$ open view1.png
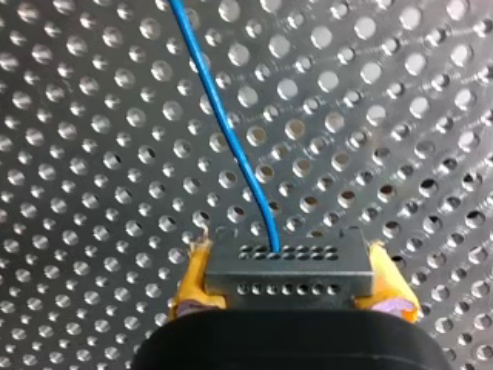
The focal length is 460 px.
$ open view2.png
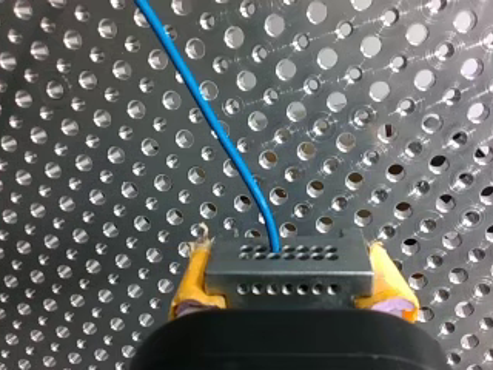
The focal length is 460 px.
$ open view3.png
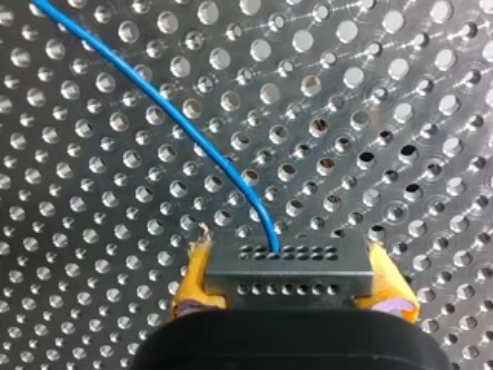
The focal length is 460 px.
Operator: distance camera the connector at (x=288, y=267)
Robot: approx. 11.4 centimeters
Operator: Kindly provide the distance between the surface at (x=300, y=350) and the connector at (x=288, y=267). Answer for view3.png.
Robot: approx. 3.8 centimeters
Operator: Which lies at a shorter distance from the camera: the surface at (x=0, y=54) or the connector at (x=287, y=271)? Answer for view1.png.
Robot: the connector at (x=287, y=271)
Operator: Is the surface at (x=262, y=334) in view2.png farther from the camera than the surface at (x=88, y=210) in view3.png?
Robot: no
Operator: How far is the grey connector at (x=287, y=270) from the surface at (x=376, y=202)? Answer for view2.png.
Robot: approx. 13.0 centimeters
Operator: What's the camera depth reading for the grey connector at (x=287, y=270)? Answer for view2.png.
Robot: approx. 11.2 centimeters
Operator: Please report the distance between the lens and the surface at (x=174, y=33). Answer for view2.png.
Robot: approx. 22.7 centimeters
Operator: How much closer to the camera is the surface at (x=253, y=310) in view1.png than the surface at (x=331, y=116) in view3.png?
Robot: 13.5 centimeters
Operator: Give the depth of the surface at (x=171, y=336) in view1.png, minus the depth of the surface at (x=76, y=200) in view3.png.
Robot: -18.7 centimeters
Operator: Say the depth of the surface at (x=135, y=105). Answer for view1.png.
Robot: approx. 24.4 centimeters
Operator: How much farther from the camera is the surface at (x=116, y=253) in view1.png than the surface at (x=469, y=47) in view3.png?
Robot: 7.7 centimeters
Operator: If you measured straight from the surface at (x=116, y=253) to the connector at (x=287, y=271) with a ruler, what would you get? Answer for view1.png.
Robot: approx. 18.4 centimeters
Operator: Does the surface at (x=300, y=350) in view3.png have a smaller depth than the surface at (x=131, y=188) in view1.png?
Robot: yes
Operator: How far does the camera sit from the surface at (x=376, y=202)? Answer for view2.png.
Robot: approx. 22.9 centimeters
